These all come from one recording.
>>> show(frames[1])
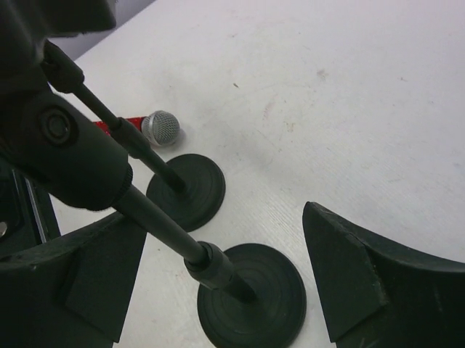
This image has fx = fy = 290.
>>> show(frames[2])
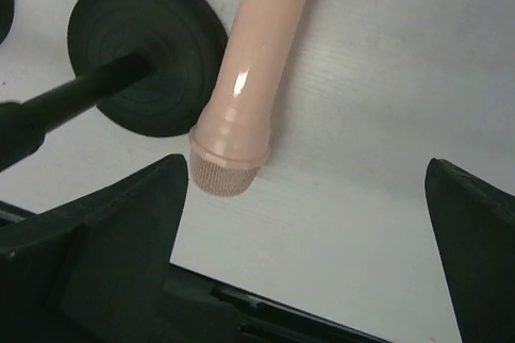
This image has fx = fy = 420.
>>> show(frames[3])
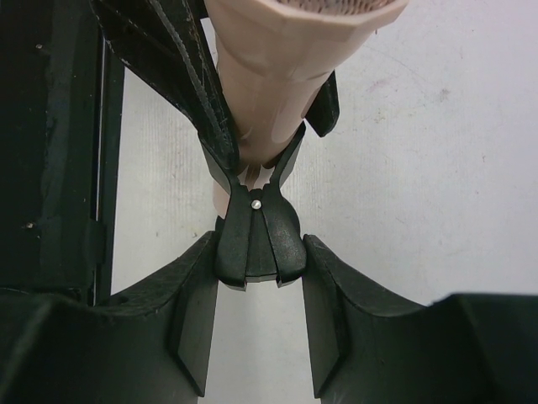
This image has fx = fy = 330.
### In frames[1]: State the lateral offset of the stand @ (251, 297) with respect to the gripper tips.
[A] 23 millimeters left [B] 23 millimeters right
B

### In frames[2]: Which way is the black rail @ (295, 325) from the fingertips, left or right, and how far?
13 millimeters left.

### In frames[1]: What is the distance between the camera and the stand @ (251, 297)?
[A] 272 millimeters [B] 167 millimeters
A

